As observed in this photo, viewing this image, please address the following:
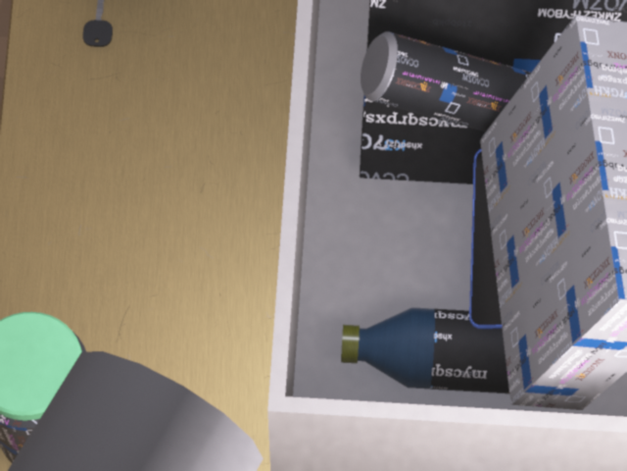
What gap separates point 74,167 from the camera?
4.992 feet

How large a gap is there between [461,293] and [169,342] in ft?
0.79

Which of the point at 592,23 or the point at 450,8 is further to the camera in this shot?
the point at 450,8

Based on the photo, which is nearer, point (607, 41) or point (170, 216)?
point (607, 41)

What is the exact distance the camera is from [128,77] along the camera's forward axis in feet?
5.11

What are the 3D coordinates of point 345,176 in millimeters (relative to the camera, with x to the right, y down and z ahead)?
(27, -50, 1517)

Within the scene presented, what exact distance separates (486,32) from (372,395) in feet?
0.98

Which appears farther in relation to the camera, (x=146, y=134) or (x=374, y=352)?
(x=146, y=134)

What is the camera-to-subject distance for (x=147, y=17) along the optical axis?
158.2cm

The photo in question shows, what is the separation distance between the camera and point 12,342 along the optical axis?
1298 mm

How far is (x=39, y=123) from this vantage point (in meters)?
1.54

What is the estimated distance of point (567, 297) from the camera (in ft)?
3.95

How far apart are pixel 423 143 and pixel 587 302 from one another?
0.32 meters

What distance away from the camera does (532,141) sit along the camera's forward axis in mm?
1282

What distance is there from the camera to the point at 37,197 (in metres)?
1.51

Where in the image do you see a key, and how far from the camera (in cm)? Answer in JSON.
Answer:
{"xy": [98, 29], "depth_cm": 157.3}

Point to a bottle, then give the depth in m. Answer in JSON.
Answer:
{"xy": [431, 350], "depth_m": 1.389}

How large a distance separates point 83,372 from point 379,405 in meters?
0.43

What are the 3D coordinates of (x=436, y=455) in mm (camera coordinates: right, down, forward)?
(86, 154, 1271)
